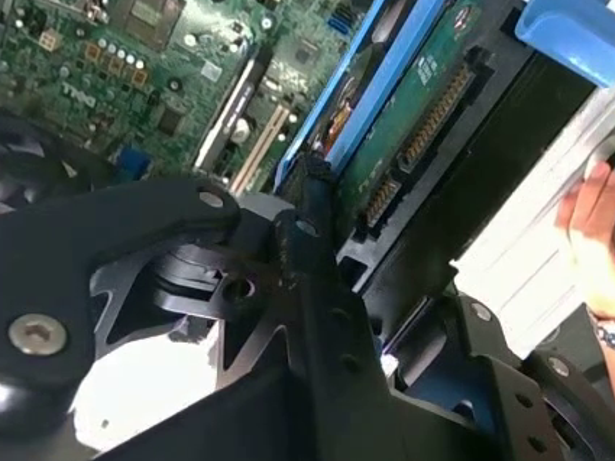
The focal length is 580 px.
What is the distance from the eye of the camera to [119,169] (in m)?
0.431

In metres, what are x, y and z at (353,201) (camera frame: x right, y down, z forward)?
(0.011, -0.007, 0.133)

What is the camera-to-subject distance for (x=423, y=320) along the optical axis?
5.15 inches

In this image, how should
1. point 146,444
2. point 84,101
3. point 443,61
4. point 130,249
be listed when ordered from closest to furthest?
point 146,444
point 130,249
point 443,61
point 84,101

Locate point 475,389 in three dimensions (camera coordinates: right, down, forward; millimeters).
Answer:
(30, 29, 101)

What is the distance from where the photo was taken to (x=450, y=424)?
88 millimetres

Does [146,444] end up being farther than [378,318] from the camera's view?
No

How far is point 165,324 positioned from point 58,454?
4.0 cm

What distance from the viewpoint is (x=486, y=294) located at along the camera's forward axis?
0.539 m

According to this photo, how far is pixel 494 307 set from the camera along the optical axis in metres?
0.547

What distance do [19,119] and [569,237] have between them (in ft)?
1.384

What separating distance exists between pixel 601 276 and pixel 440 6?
38.5 cm

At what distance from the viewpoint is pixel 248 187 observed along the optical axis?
0.476 m

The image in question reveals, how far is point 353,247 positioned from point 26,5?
15.32 inches

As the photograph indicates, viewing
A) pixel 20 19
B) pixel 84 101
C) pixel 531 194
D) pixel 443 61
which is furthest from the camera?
pixel 531 194

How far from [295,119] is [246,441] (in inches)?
15.02

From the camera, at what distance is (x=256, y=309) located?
107 mm

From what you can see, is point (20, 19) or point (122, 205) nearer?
point (122, 205)

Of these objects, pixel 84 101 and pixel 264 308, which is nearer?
pixel 264 308

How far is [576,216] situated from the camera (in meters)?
0.442

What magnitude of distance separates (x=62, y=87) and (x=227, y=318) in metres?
0.397

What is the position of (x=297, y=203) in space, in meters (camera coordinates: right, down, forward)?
(-0.002, -0.007, 0.139)

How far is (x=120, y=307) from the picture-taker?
97 mm
